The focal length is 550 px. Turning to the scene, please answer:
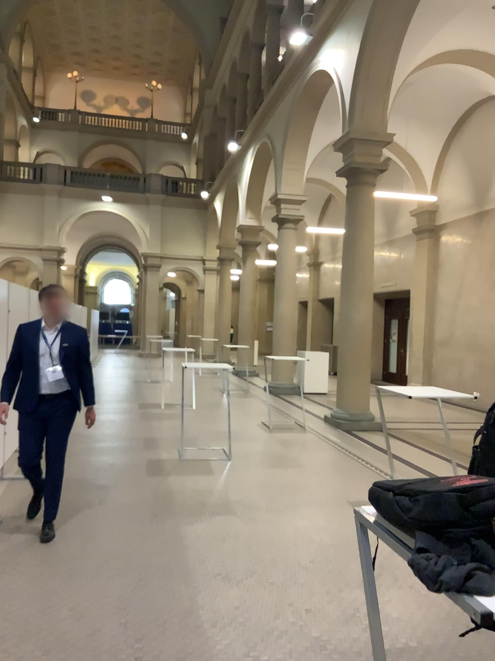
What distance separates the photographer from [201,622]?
2.94 meters

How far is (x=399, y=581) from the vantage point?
3.54 m

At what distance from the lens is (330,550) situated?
3.90 m

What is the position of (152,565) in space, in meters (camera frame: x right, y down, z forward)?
(-0.61, 1.56, 3.57)

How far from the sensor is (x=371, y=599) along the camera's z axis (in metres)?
2.08

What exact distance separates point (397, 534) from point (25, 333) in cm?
347

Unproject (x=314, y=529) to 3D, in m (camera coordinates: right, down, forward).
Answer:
(0.52, 1.59, 4.27)

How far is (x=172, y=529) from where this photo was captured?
4.19 meters

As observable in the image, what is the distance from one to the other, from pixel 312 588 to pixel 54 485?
2.00 metres

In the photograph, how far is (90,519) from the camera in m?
4.32

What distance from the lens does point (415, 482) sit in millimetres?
1346

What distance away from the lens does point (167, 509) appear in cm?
461

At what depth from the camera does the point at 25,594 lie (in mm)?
3178

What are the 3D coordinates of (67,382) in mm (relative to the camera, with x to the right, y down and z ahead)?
(-1313, 430, 4051)
